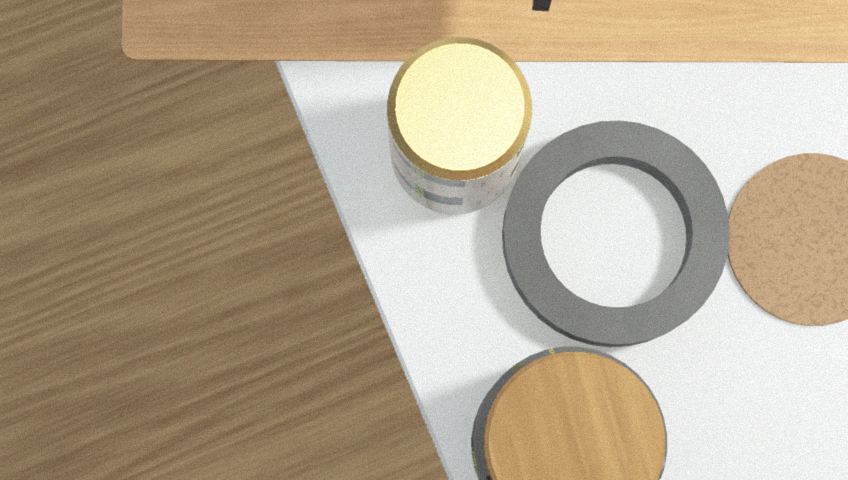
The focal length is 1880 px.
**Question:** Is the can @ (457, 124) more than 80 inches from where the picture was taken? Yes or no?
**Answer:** no

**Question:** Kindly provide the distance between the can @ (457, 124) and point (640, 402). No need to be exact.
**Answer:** 6 inches

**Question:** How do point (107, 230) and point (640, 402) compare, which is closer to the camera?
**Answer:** point (640, 402)

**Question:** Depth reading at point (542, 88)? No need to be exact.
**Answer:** 38 inches

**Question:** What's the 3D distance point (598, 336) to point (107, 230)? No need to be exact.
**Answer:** 38 inches

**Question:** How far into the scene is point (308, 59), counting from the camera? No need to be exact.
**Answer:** 38 inches

